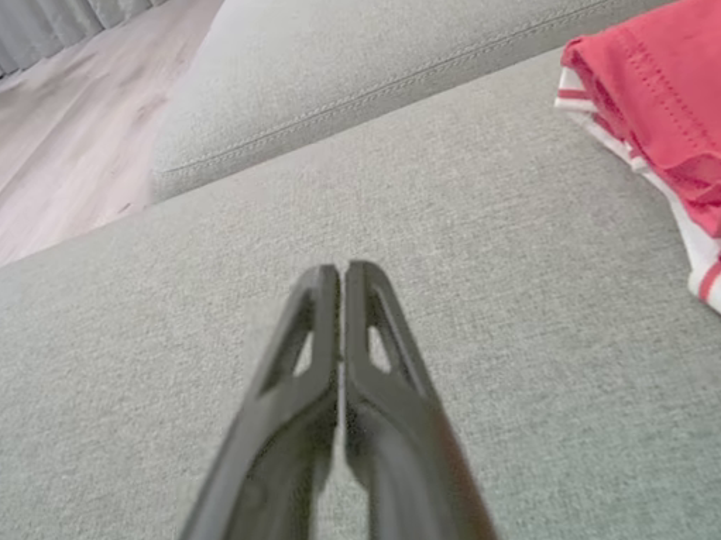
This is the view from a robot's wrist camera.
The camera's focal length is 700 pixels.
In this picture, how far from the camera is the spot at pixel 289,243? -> 30.9 cm.
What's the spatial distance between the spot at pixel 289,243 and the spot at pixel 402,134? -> 9.8 cm.
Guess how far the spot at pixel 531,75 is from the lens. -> 37.0 cm.
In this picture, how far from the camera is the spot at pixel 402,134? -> 36.5 cm.
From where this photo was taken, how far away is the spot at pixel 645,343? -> 19.4 cm.
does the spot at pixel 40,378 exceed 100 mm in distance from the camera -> Yep.
